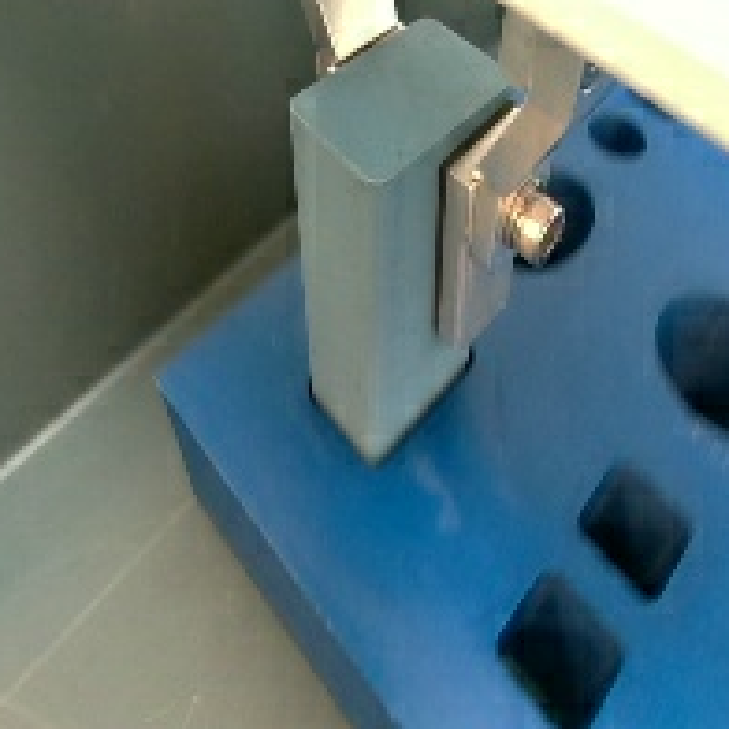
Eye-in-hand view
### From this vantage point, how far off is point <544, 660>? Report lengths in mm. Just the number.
143

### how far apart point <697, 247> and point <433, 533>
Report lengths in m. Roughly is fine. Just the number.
0.12

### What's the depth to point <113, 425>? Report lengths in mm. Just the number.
209

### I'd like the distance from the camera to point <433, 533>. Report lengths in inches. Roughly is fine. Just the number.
5

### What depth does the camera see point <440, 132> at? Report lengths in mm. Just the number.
102

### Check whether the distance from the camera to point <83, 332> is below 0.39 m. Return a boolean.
True

